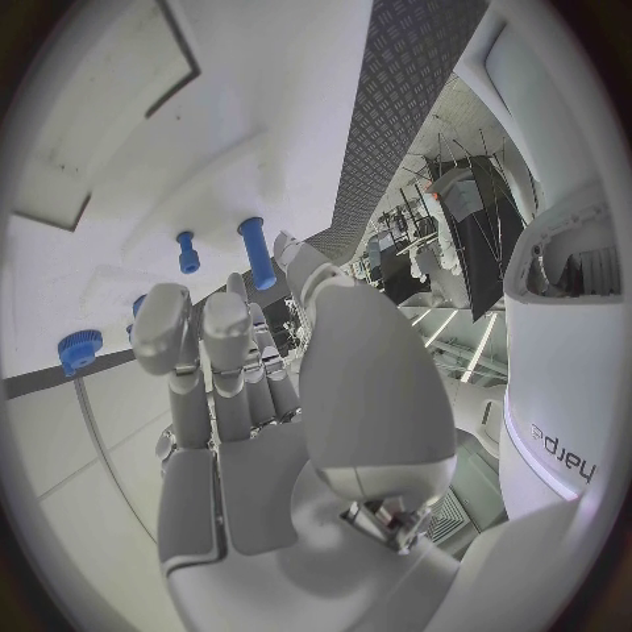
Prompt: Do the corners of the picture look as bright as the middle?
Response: No, the corners are dark, with a rounded shadowy border around the view.

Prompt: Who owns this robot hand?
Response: The photo can't tell me that.

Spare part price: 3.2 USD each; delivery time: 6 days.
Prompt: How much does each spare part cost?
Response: Each spare part costs 3.2 USD.

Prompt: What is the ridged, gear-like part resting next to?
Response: It is next to the edge of the pale tabletop, to the left of the robot's fingers.

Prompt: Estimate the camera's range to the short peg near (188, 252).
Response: 3.4 inches

